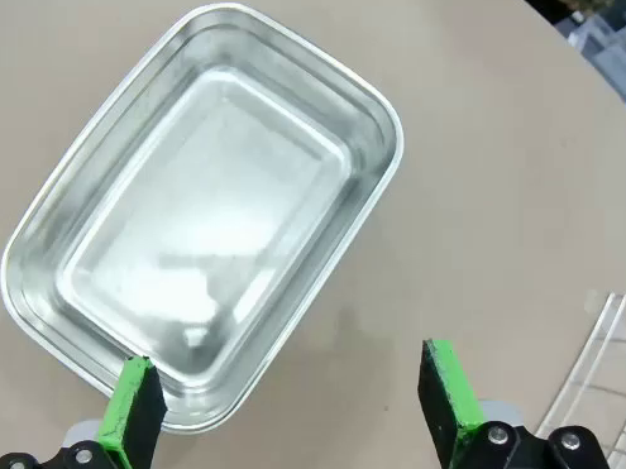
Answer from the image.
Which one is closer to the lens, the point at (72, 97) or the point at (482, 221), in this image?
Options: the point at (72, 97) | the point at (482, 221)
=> the point at (72, 97)
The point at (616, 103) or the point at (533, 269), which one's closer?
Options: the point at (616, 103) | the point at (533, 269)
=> the point at (533, 269)
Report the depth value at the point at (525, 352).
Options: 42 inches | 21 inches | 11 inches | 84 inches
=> 11 inches
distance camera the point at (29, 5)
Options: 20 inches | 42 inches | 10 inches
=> 10 inches
